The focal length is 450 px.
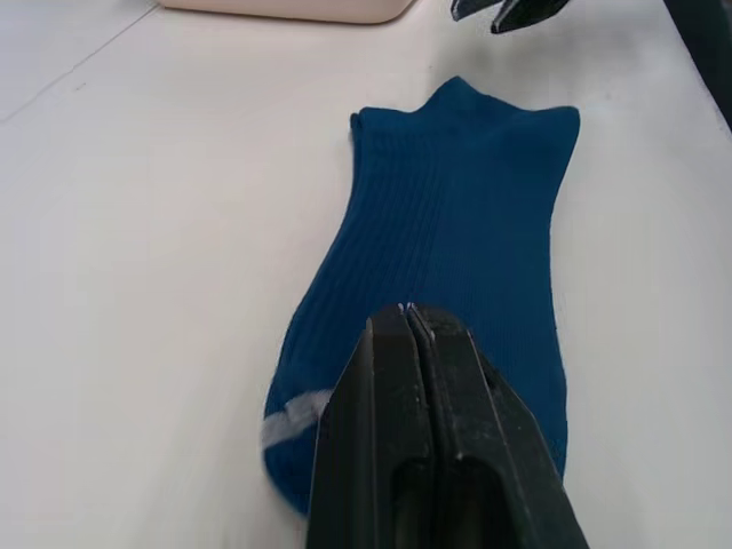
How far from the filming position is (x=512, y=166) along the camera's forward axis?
0.190 m

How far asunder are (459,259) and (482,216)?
0.079ft

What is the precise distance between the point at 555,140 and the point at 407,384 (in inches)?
6.85

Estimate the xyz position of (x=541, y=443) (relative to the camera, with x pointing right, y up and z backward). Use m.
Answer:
(0.024, -0.023, -0.061)

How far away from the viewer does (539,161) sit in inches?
7.63

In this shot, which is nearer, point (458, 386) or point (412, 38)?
point (458, 386)

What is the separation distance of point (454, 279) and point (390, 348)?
0.084 metres

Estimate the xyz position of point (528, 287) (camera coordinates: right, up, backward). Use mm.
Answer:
(54, -5, -150)

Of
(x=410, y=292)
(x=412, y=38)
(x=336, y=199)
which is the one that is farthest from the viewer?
(x=412, y=38)

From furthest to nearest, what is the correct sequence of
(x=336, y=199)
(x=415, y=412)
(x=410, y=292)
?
(x=336, y=199) → (x=410, y=292) → (x=415, y=412)

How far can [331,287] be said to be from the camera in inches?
5.82

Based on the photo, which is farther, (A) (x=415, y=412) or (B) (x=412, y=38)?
(B) (x=412, y=38)

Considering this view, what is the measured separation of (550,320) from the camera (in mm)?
146

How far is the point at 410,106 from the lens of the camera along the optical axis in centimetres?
25.7

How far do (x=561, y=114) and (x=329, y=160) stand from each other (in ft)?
0.375

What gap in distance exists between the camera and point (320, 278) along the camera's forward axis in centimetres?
15.2

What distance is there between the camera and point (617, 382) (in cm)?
13.7

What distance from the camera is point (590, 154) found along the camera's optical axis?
0.218 metres

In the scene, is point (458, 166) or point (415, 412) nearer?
point (415, 412)

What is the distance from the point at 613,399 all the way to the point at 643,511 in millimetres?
30

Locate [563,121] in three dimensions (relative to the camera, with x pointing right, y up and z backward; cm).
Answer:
(9.2, 7.0, -21.0)

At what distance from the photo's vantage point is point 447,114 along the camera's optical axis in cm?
22.1

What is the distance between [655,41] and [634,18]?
0.036 meters
